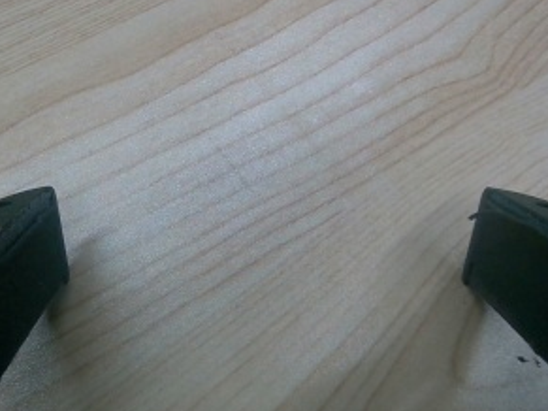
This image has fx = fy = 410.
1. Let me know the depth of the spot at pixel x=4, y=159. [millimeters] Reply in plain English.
101 mm or so.
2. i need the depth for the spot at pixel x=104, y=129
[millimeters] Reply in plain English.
Approximately 108 mm.
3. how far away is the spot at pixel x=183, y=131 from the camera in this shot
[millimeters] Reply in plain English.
Somewhere near 109 mm.
